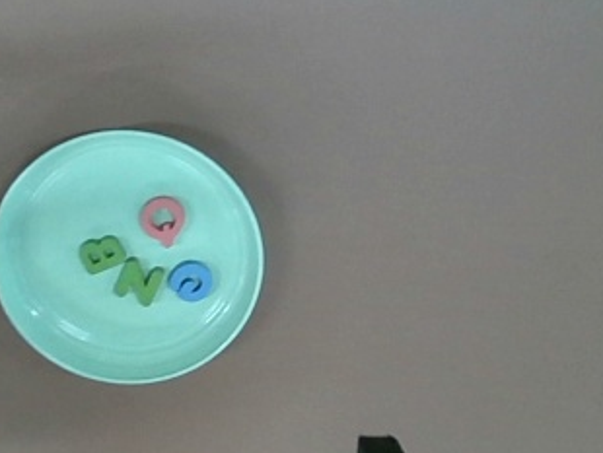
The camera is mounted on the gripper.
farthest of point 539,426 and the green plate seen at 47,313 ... point 539,426
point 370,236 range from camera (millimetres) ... 580
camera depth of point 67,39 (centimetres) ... 50.3
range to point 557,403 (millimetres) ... 648
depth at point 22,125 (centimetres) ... 51.9
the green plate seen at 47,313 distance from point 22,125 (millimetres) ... 147
